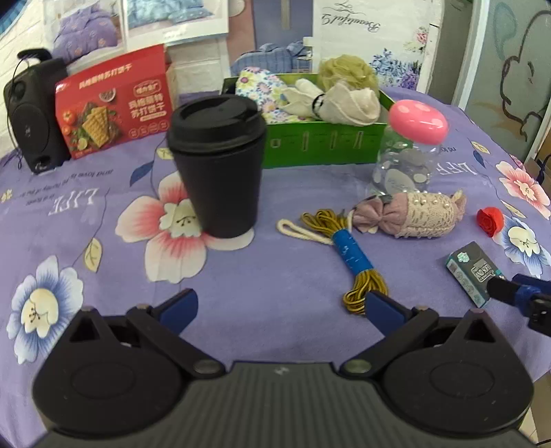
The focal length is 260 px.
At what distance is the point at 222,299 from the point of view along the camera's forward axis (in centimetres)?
20.2

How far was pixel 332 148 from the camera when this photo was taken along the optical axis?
0.322 metres

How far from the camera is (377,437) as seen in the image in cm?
3.6

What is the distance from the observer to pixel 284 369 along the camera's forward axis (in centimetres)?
5.9

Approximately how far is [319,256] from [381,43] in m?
0.520

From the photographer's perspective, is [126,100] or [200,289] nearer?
[200,289]

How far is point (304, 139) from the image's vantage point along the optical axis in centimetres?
30.5

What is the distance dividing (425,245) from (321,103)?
216 mm

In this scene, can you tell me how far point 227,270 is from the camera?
22.4 cm

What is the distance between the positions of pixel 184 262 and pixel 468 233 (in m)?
0.325

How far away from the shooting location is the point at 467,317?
76 millimetres

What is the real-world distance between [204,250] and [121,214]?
0.126 metres

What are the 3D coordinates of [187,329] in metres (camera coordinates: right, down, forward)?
(-0.076, 0.079, 0.181)

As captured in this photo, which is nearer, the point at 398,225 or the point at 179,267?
the point at 179,267

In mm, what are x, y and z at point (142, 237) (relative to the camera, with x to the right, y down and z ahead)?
(-149, 9, 241)

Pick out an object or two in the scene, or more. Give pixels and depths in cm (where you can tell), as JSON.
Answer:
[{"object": "blue band", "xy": [348, 255]}, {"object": "red cracker box", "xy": [114, 103], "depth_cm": 32.5}, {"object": "black speaker", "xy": [31, 113]}, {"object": "pink lid", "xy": [418, 122], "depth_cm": 20.2}, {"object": "black lidded cup", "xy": [217, 165], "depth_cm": 18.0}, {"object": "green box", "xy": [324, 144], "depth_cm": 31.5}]

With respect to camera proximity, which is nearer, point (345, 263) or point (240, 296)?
point (240, 296)

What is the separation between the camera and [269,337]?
0.597ft
